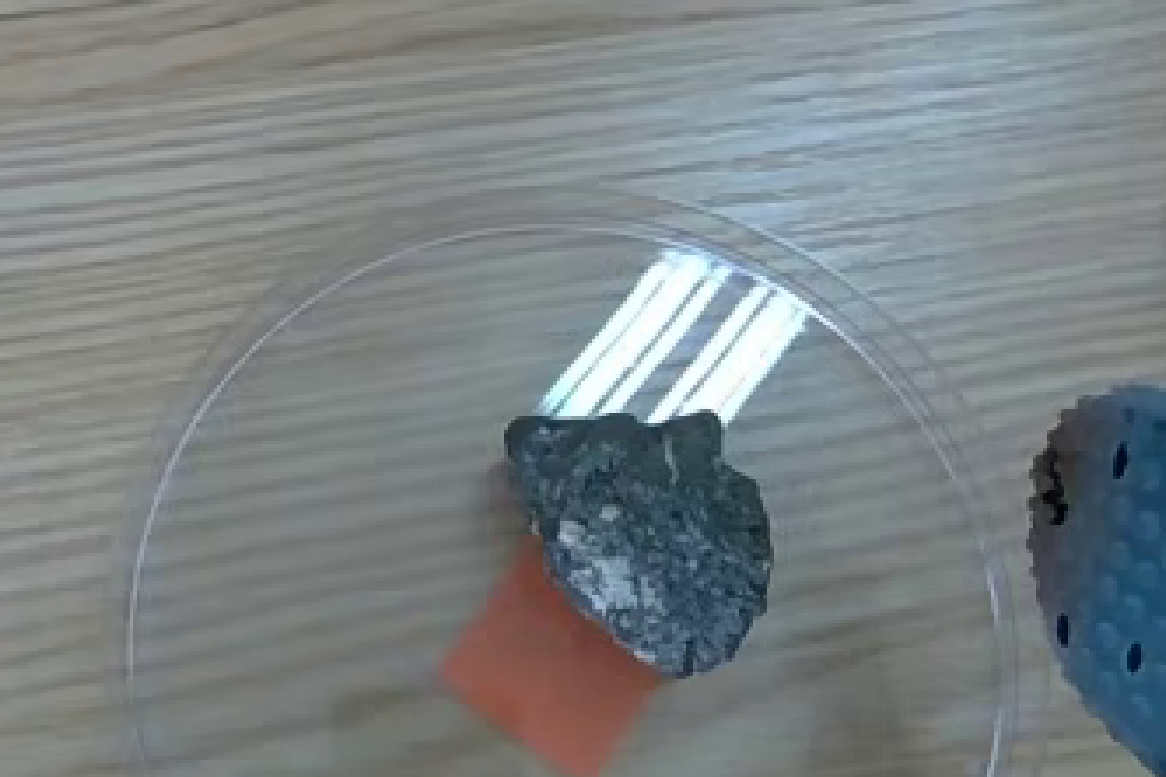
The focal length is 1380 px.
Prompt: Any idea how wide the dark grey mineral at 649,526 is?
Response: 2.3 cm

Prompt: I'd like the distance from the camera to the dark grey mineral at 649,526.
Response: 14.0 cm

